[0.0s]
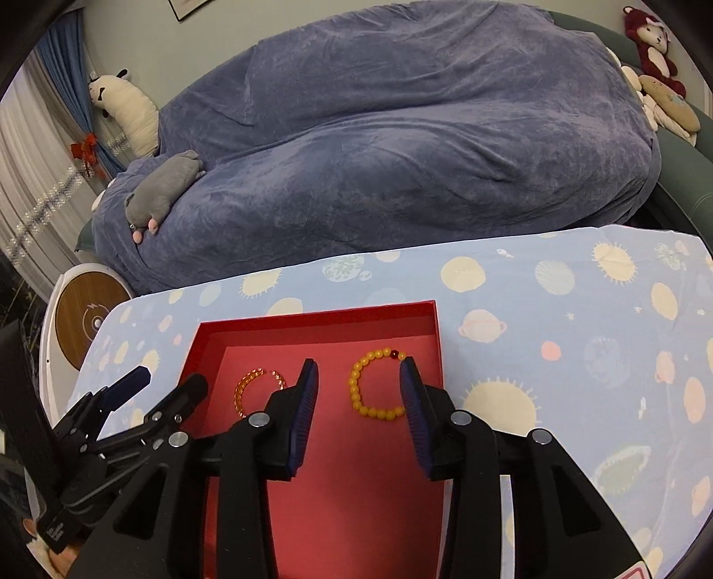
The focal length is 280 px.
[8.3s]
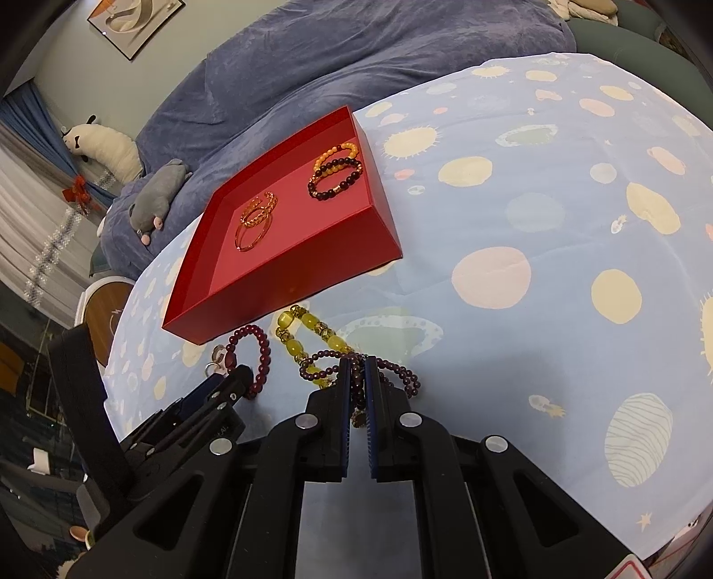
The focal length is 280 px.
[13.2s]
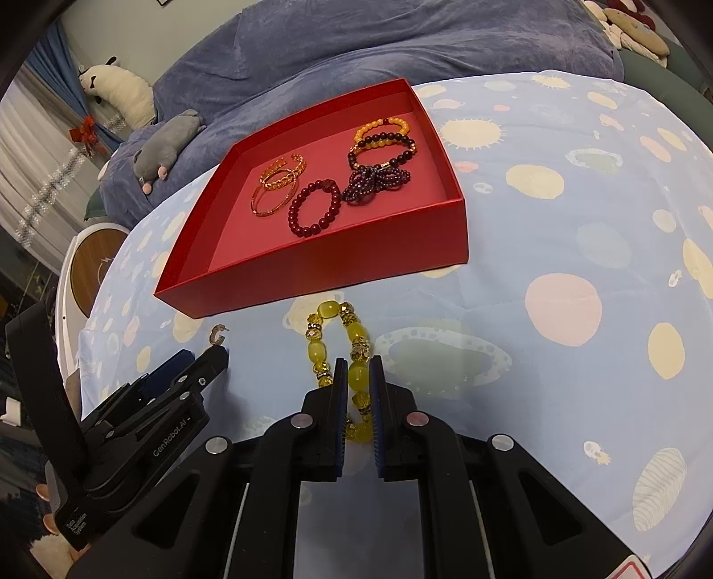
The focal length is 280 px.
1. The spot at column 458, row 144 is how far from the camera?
21.3 centimeters
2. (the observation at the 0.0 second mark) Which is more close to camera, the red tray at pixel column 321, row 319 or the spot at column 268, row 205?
The red tray at pixel column 321, row 319
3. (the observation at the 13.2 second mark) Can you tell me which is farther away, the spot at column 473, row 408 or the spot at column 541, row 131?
The spot at column 541, row 131
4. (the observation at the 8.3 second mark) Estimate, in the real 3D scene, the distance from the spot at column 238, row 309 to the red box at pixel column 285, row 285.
5.5 centimeters
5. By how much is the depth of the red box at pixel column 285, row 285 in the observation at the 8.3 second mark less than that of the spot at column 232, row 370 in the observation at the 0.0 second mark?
7.5 centimeters
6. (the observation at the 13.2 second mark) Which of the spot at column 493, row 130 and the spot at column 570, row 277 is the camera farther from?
The spot at column 493, row 130
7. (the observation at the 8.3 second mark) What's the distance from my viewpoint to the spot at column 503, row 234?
15.9 centimeters
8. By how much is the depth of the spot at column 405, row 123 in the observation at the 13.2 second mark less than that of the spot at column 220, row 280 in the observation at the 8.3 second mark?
5.4 centimeters
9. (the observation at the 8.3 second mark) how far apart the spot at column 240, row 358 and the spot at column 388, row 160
24.0 centimeters
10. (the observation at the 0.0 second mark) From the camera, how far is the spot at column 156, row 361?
32.7 centimeters
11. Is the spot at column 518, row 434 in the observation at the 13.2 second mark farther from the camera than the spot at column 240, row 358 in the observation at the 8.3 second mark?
Nope
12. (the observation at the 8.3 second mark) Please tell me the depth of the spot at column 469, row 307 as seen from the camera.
14.9 centimeters
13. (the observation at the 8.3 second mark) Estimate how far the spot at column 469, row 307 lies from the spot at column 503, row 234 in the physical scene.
5.7 centimeters
